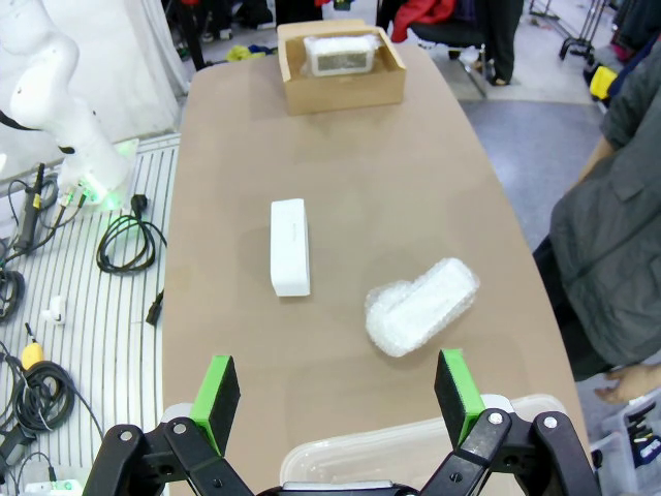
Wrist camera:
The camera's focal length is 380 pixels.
How far does the camera sit from the bubble-wrapped clock near x=423, y=306? A rough figure will do.

443 millimetres

Before the grasp: does the bubble-wrapped clock near x=423, y=306 fit within a 200 millimetres grip aperture? Reply YES or NO.

YES

So which is further, the bare white block clock near x=289, y=248 or the brown cardboard box?

the brown cardboard box

